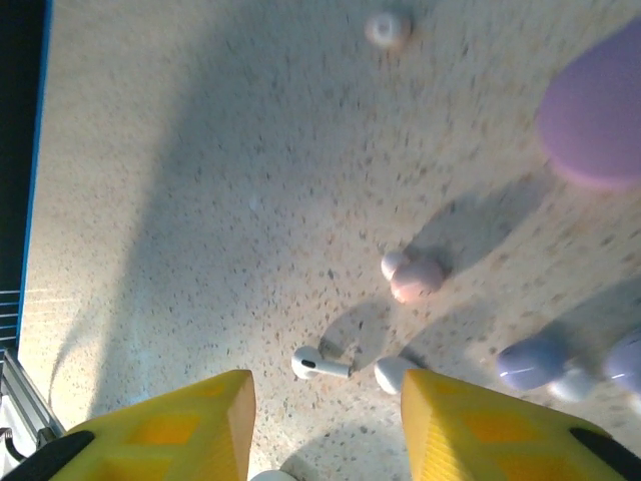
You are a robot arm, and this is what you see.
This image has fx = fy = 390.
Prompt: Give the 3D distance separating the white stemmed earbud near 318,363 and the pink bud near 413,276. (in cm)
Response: 6.5 centimeters

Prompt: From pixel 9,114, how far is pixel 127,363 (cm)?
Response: 44.9 centimeters

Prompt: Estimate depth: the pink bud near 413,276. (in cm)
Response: 15.5 centimeters

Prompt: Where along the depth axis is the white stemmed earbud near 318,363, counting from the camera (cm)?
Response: 18.6 centimeters

